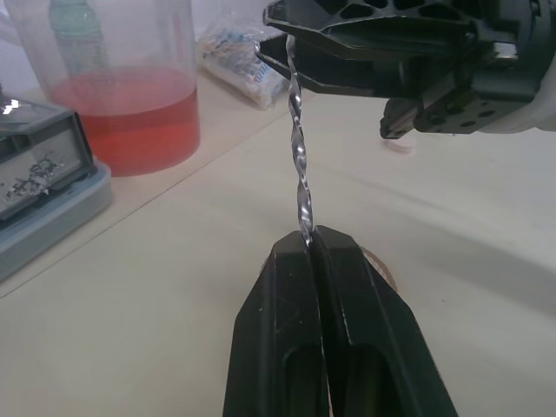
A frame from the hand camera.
As for the spot at pixel (512, 23) and the spot at pixel (83, 254), the farther away is the spot at pixel (83, 254).
Measured in 3D, the distance from the spot at pixel (318, 71) to the spot at pixel (470, 37) is 0.055 metres.
The real-world distance between the spot at pixel (29, 215) and the spot at pixel (83, 254) is approximately 0.054 metres.
The z-distance from the camera to the spot at pixel (470, 37) is 0.111 metres.
The spot at pixel (126, 123) is farther from the camera than the spot at pixel (29, 215) by 0.057 metres.
The range from the camera to the spot at pixel (121, 19) is 0.296 metres.
By my estimate, the spot at pixel (318, 71) is 0.141 metres from the camera.
